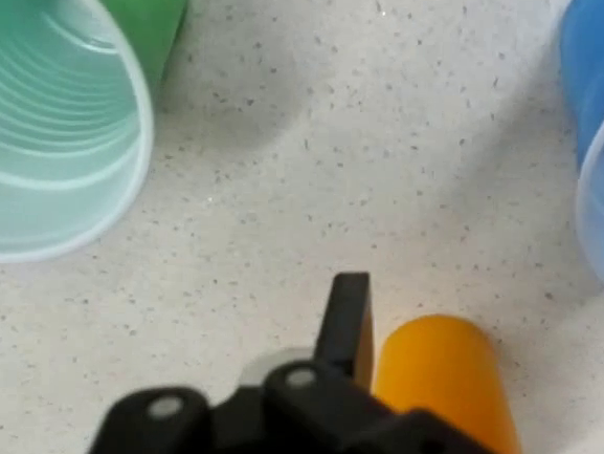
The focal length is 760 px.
Seen from the camera, the orange cup near 448,379 lies at a depth of 324 mm.
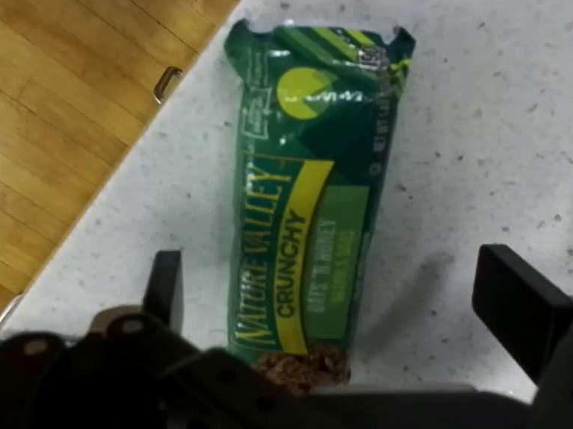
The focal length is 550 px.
Seen from the camera, the green-wrapped granola bar near 300,244 lies at a depth of 156 mm.
